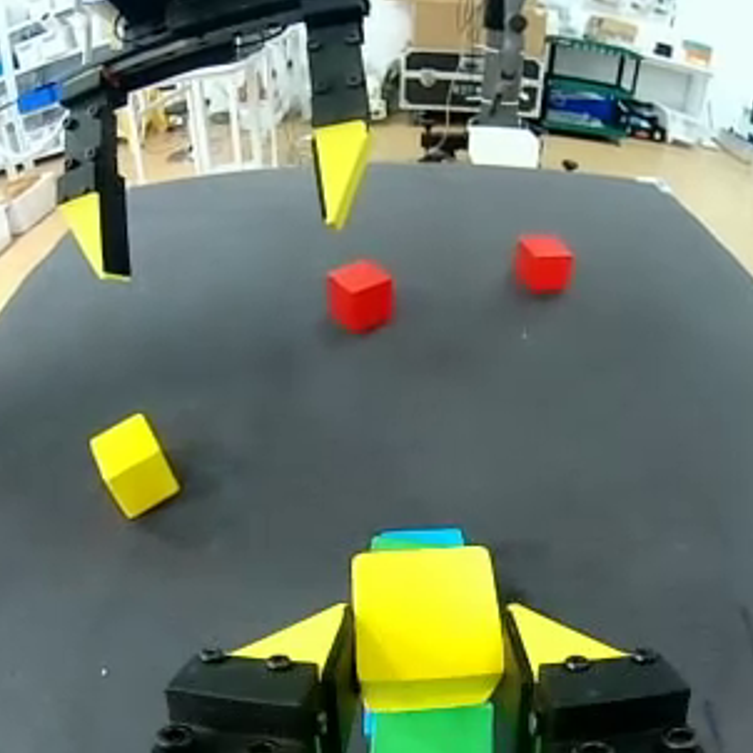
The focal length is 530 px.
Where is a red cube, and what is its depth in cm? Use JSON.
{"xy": [357, 287], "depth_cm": 30.3}
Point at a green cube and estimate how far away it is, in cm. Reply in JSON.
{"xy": [435, 751], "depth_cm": 11.1}
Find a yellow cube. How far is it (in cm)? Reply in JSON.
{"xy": [128, 457], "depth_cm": 20.4}
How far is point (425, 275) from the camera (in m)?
0.370
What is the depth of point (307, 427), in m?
0.263
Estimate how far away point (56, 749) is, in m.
0.133
